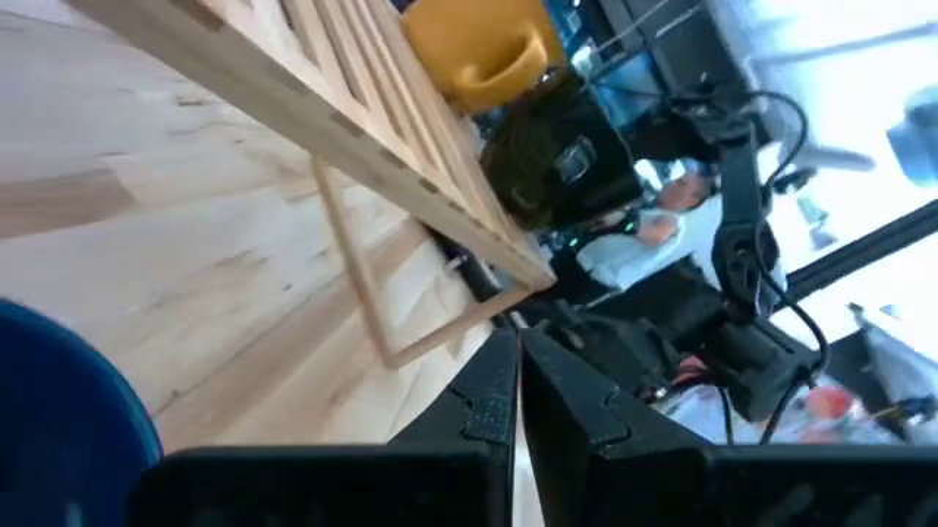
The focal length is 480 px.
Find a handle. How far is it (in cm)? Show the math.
Pixel: (484, 92)
Opposite edges: (461, 101), (544, 46)
Span in pixels = sqrt((544 - 461)^2 + (101 - 46)^2) = 100 px
Physical span: about 7.2 cm
Distance from the camera = focal length * physical span / span in pixels = 480 * 7.2 / 100 = 34.6 cm
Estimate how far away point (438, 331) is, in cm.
42.3
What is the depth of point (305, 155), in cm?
50.2
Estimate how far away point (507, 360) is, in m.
0.086
